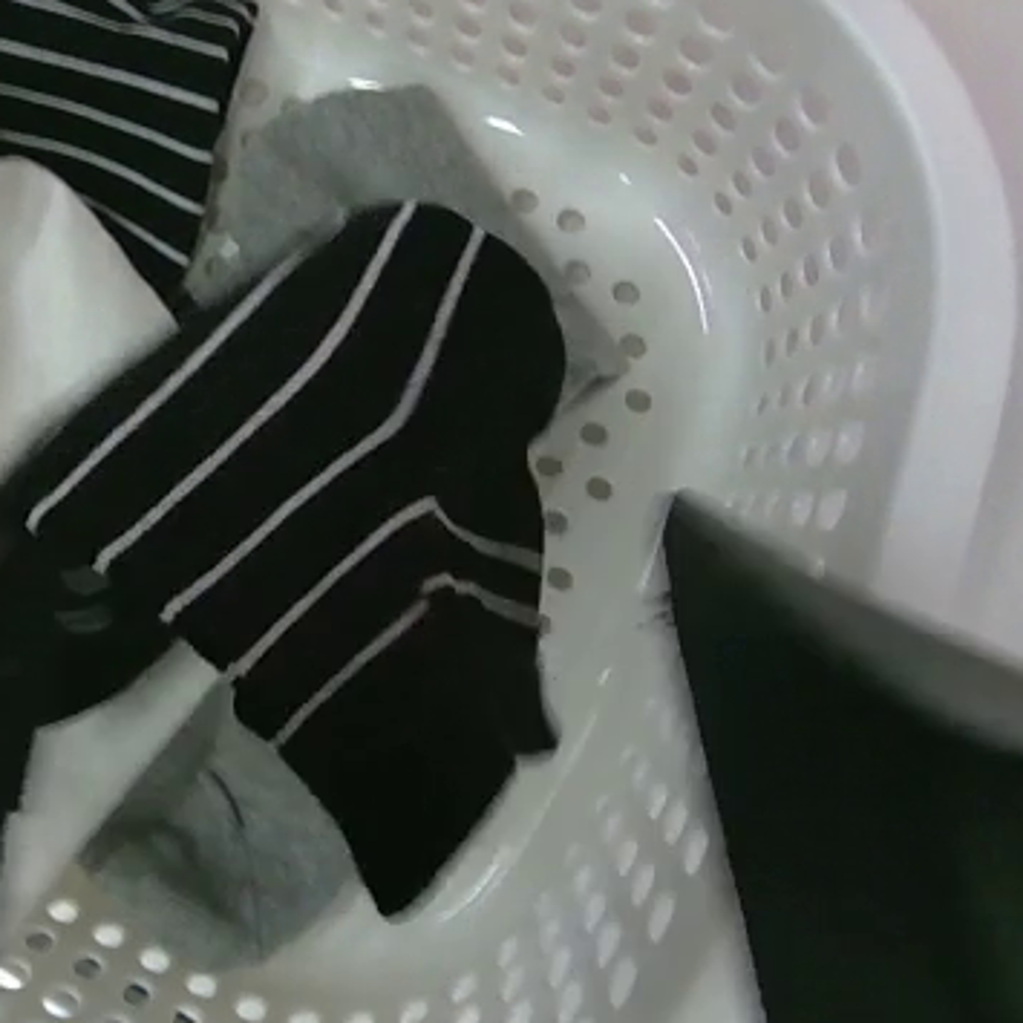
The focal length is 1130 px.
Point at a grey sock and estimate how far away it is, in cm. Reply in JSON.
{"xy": [220, 854], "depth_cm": 23.9}
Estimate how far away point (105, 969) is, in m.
0.222
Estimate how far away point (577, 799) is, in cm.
22.8
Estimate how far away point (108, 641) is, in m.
0.217
